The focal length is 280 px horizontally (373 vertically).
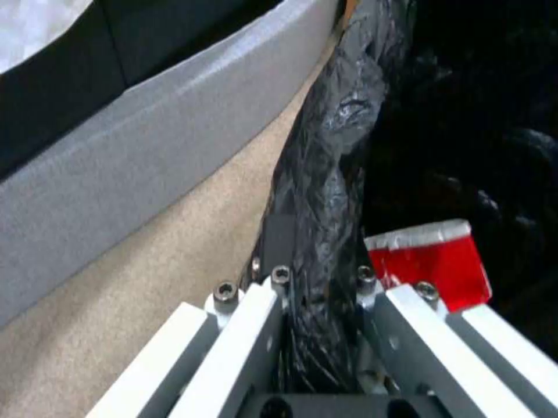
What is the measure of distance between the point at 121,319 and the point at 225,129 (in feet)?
1.025

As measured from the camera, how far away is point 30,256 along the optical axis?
0.395m

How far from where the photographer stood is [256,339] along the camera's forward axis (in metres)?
0.074

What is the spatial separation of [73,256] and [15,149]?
0.564ft

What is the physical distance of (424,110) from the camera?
0.193 m

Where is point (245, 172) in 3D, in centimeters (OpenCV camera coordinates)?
(-7.2, -5.8, 61.6)

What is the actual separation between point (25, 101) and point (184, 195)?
0.285 m

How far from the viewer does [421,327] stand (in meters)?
0.073

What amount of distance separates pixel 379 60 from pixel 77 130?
408 millimetres

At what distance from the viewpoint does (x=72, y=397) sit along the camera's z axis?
1.263 ft

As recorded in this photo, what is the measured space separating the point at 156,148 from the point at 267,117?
0.925ft

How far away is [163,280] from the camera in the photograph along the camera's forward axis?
480 mm

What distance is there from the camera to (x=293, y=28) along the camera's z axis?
61.1cm

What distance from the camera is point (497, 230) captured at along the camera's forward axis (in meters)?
0.212

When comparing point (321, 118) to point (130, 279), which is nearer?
point (321, 118)

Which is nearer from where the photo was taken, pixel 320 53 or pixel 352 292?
pixel 352 292

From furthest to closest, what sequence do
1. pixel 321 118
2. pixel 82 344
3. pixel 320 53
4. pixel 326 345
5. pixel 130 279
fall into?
1. pixel 320 53
2. pixel 130 279
3. pixel 82 344
4. pixel 321 118
5. pixel 326 345

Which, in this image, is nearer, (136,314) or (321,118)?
(321,118)

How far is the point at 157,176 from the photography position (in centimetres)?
49.4

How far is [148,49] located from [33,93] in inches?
6.18

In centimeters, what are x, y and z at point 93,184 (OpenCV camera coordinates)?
(-27.2, -2.6, 41.2)

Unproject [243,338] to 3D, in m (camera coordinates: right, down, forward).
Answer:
(-0.009, 0.025, 0.074)

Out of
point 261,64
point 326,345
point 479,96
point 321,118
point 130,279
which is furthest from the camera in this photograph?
point 261,64
